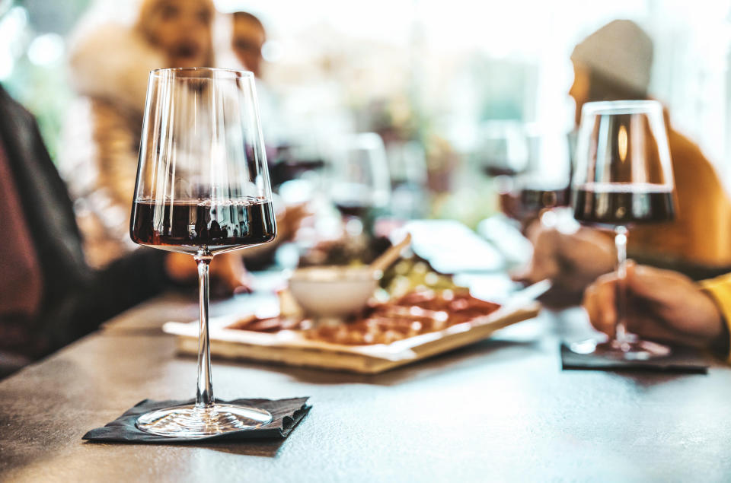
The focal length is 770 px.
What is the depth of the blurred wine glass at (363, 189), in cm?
192.4
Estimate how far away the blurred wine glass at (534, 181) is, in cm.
173.8
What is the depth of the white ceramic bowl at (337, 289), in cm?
119.5
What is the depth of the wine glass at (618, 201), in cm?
108.8
